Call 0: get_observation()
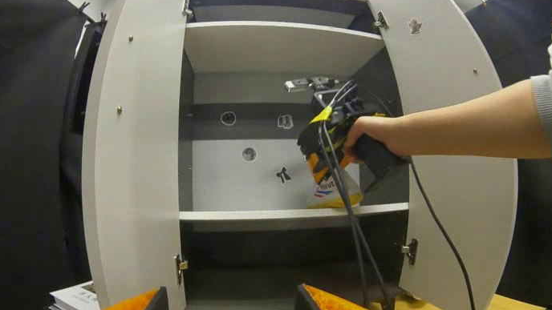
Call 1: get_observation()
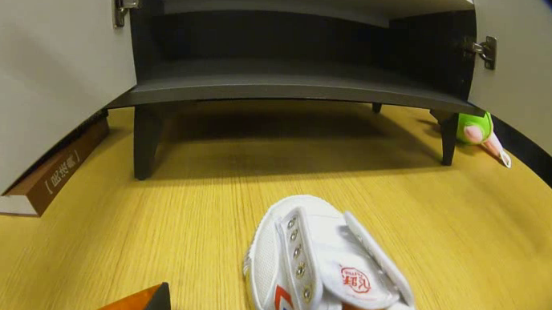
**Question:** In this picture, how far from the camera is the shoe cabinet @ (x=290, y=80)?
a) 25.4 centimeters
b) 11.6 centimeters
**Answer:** a

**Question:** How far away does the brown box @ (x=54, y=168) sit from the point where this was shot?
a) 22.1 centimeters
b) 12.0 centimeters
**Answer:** a

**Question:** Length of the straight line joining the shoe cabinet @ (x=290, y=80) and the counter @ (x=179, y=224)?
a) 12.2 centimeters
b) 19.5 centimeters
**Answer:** b

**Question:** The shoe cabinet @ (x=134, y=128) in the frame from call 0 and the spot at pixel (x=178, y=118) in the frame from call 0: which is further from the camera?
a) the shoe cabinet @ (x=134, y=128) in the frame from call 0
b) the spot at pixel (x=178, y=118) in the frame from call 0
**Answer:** b

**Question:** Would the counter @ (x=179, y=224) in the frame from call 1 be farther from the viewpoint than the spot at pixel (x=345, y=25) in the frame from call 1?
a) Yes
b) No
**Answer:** b

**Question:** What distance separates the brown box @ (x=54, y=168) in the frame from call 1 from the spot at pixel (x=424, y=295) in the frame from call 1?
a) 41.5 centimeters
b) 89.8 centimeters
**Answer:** a

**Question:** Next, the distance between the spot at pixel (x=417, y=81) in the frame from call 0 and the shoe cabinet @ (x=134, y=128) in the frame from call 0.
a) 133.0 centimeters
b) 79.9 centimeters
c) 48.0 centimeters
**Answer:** c

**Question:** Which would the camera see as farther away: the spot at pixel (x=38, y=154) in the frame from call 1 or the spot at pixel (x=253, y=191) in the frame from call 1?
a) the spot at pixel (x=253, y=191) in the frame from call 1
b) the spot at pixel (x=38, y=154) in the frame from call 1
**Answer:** a

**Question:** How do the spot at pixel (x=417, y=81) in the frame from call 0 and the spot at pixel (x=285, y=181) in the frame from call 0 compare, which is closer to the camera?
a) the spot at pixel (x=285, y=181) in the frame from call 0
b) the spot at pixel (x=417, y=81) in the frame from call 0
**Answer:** b

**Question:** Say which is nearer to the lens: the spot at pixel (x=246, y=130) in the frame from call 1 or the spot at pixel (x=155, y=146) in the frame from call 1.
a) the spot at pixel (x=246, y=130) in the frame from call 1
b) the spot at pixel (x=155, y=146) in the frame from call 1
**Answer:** b

